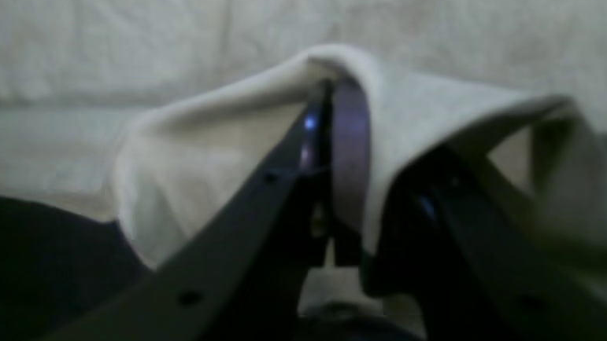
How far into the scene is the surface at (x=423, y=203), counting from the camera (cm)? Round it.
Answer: 8 centimetres
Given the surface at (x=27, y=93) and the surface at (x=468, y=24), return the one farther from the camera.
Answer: the surface at (x=27, y=93)
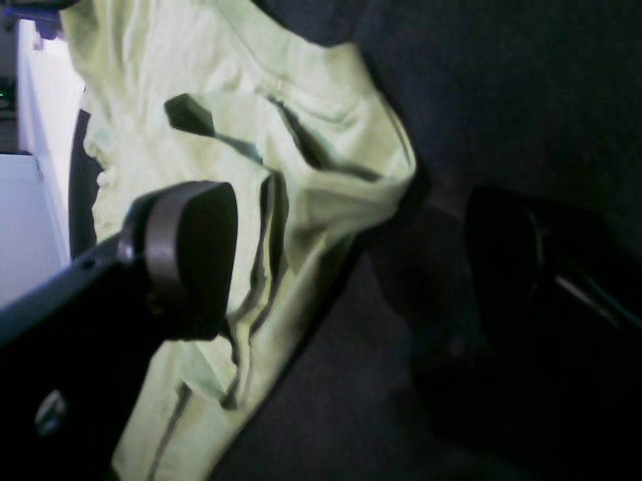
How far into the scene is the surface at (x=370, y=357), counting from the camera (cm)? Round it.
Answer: 14 centimetres
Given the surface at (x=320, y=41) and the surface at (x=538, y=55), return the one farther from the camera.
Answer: the surface at (x=320, y=41)
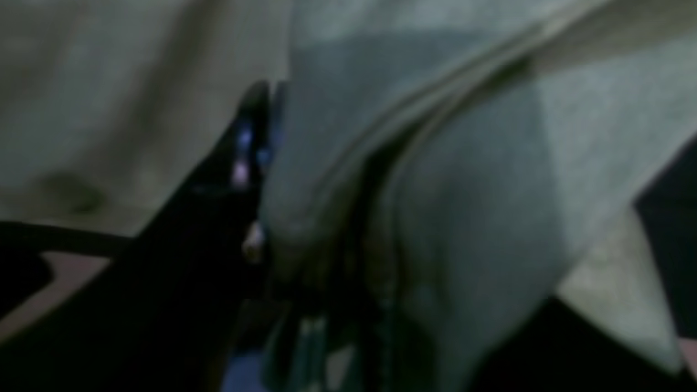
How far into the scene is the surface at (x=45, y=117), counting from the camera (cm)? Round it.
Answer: 18 centimetres
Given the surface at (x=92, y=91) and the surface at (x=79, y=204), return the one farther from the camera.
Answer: the surface at (x=79, y=204)
